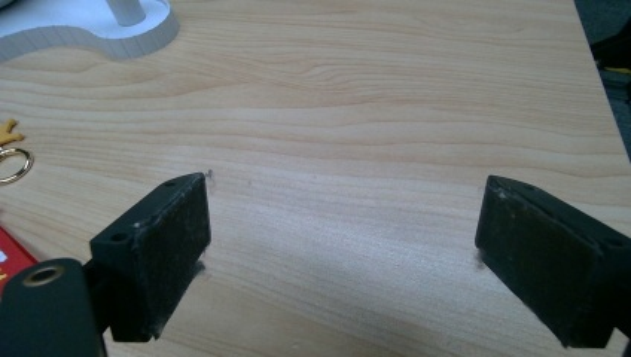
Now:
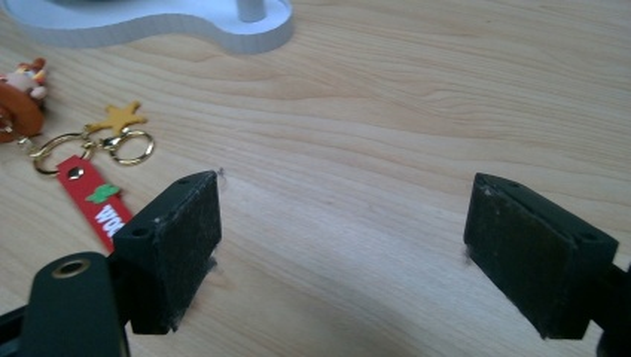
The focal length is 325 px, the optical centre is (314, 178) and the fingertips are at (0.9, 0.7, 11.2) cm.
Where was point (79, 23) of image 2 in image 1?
out of view
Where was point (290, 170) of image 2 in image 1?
[173, 161]
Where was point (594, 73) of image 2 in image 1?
[458, 31]
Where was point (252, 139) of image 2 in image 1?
[135, 138]
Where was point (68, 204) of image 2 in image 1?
out of view
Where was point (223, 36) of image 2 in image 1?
[103, 43]
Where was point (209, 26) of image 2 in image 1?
[87, 34]
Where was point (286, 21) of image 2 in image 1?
[166, 20]
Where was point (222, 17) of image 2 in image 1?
[100, 24]
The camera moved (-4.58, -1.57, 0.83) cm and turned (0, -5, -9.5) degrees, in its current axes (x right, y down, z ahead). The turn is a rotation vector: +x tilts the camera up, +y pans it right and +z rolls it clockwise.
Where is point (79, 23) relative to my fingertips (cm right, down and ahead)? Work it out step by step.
Same point in image 1: out of view, so can't triangulate
Depth: about 23.3 cm
Right of the camera: about -17.1 cm
Down from the camera: about -11.3 cm
From the fingertips = (right, down, depth) - fingertips = (-17.1, -11.3, 23.3) - (0.9, 0.7, 11.2) = (-18.0, -12.0, 12.1) cm
Between the fingers? no
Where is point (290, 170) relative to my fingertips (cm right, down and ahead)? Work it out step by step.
Same point in image 1: (173, 161)
Lens distortion: small
Without the rotation = (173, 161) rotated by (0, 5, 9.5) degrees = (210, 142)
Parallax in x = 210 - 290 = -80 px
Pixels from centre = 210 - 314 = -104 px
Depth = (focal length * move right - pixels from centre * move ahead) / parallax = (325 * (-4.58) - (-104) * 0.83) / (-80) = (-1488.5 - (-86.32)) / (-80) = -1402.18 / (-80) = 17.5 cm
Right of the camera = (x - centre x) * depth / focal length = (290 - 314) * 17.5 / 325 = -1.3 cm
Down from the camera = (y - centre y) * depth / focal length = (170 - 178) * 17.5 / 325 = -0.4 cm
From the fingertips = (right, down, depth) - fingertips = (-1.3, -0.4, 17.5) - (0.9, 0.7, 11.2) = (-2.2, -1.1, 6.3) cm
Between the fingers? no
